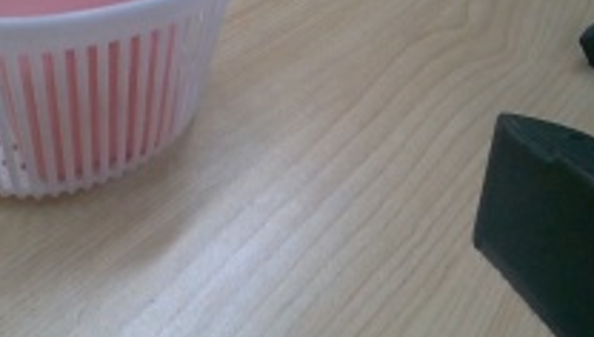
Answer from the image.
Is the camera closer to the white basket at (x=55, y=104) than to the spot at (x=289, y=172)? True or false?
true
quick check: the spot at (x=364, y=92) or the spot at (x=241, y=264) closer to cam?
the spot at (x=241, y=264)
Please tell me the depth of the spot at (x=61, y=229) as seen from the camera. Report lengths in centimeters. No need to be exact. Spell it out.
twenty-three centimetres
